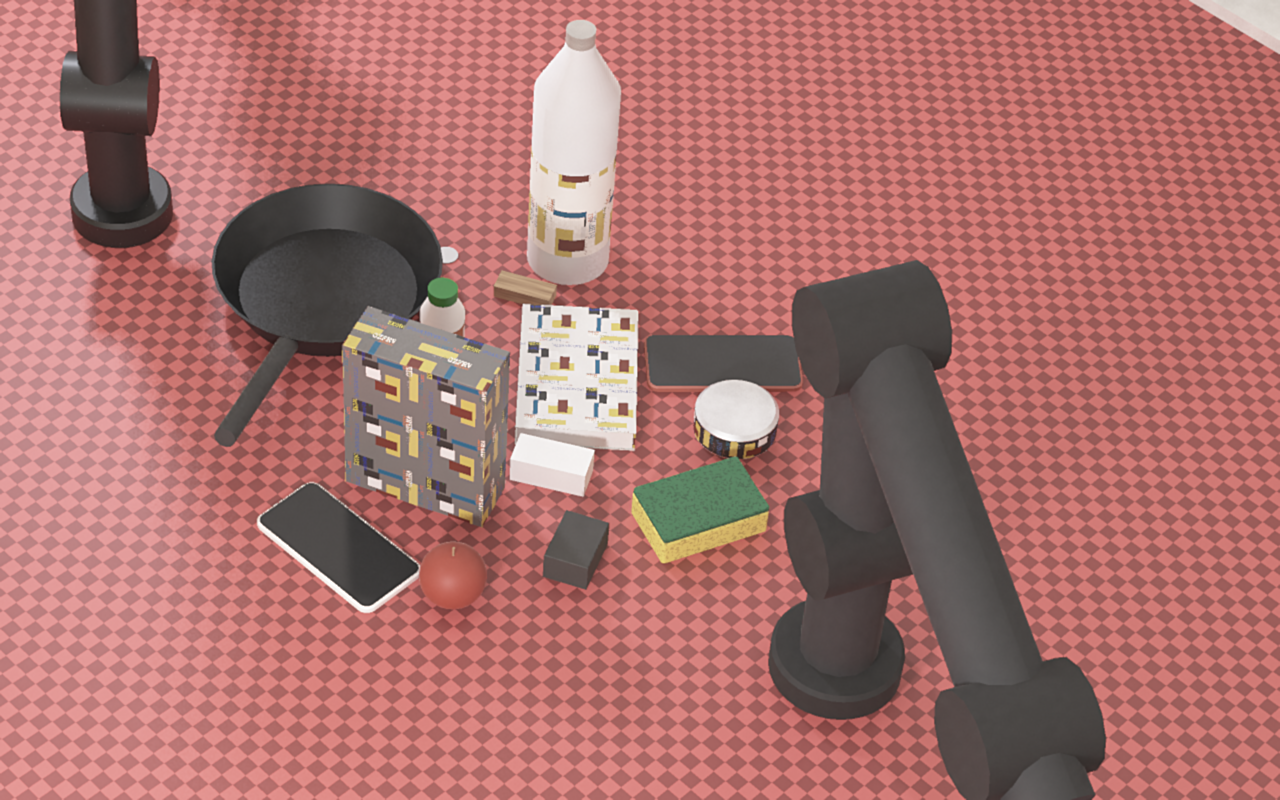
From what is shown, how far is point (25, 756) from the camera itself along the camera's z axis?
247.8cm

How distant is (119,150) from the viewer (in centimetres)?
286.2

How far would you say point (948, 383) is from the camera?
287.2cm

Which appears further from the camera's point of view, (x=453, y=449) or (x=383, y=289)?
(x=383, y=289)

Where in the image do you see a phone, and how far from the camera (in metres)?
[721,362], 2.862 metres

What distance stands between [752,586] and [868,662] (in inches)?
6.49

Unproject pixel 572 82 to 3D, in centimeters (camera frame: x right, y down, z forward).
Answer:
(-6.7, -31.7, 276.0)

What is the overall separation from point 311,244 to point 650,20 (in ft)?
1.807

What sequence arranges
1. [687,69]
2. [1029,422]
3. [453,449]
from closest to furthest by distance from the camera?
[453,449], [1029,422], [687,69]

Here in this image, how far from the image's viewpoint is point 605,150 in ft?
9.249

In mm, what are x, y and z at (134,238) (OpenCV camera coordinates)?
(-535, -171, 2924)

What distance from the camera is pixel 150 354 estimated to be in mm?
2831

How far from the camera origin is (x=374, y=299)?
2900 millimetres

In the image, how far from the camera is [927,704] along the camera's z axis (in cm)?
258.1

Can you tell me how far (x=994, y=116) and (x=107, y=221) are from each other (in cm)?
101.3

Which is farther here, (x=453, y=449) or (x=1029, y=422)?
(x=1029, y=422)

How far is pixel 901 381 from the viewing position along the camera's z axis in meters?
2.272

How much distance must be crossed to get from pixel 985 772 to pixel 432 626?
25.45 inches
